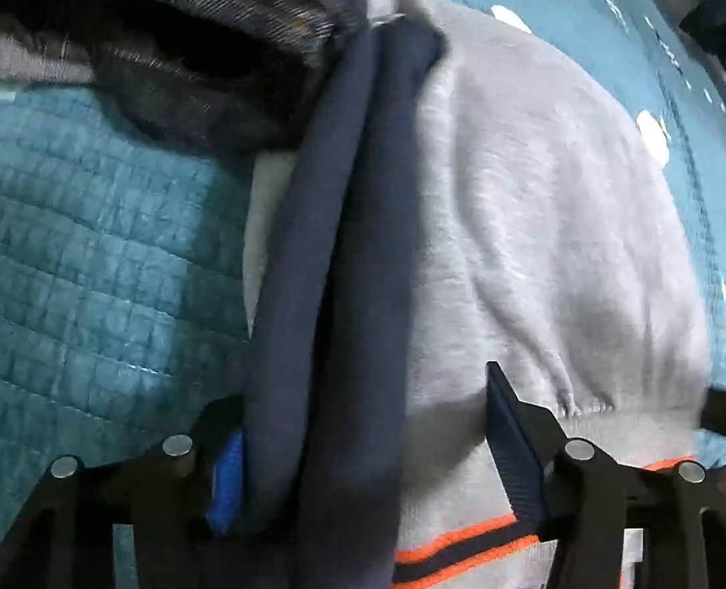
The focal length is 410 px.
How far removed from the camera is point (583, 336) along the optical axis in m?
0.151

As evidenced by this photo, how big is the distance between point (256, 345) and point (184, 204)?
0.056m

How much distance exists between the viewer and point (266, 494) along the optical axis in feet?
0.292

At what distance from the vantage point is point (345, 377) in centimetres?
10.1

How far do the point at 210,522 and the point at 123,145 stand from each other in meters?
0.119

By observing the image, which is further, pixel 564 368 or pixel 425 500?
pixel 564 368

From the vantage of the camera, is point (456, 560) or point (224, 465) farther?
point (456, 560)

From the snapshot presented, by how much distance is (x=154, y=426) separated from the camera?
4.24 inches

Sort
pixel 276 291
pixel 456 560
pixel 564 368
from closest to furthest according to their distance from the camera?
pixel 276 291
pixel 456 560
pixel 564 368

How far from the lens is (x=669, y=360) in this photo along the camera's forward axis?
16.1 cm

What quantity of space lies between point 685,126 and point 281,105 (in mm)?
621

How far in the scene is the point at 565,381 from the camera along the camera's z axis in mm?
150

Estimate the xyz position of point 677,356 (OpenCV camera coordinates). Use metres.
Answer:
(0.161, 0.035, 0.161)

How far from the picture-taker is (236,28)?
83mm

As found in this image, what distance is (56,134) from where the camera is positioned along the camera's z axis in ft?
0.341

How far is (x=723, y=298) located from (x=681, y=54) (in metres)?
0.647

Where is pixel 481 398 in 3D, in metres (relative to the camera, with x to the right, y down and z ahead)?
(0.036, 0.033, 0.120)
